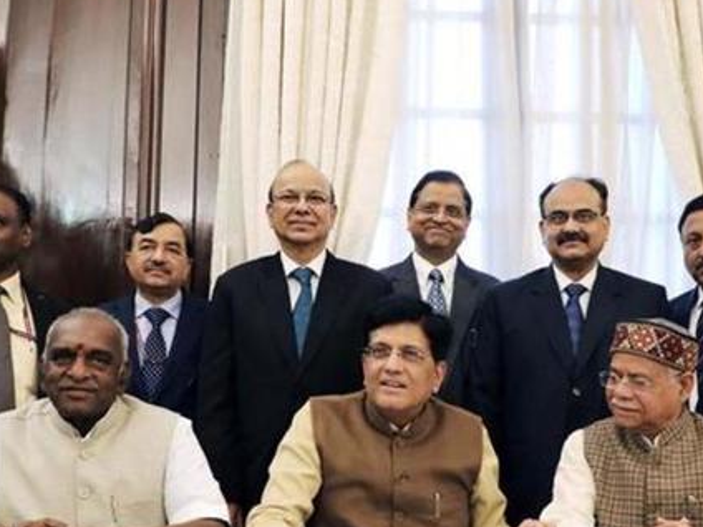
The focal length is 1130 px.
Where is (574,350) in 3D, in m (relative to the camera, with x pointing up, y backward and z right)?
(-0.26, -3.41, 0.67)

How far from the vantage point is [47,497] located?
8.76ft

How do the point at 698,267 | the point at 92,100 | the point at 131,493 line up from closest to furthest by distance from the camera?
1. the point at 131,493
2. the point at 698,267
3. the point at 92,100

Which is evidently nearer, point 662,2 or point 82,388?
point 82,388

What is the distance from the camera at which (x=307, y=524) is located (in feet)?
9.29

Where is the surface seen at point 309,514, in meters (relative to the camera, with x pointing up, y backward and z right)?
(-0.62, -2.77, -0.10)

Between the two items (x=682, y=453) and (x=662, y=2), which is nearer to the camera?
(x=682, y=453)

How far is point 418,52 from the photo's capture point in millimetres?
4617

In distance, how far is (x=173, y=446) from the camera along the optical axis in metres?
2.78

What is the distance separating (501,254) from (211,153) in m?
1.22

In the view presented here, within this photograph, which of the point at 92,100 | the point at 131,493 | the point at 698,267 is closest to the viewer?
the point at 131,493

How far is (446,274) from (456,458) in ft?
3.47

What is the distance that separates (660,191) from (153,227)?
82.8 inches

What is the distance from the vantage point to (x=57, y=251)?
4.41 metres

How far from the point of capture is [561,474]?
2837mm

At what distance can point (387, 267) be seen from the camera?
13.4 ft

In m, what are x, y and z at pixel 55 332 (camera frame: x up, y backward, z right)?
(-0.17, -2.75, -0.73)

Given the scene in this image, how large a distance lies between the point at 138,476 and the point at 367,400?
2.06ft

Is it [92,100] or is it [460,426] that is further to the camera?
[92,100]

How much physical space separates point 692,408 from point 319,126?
1.75m

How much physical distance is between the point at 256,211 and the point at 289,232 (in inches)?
33.2

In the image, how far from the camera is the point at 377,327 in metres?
2.93

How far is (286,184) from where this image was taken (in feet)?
11.4
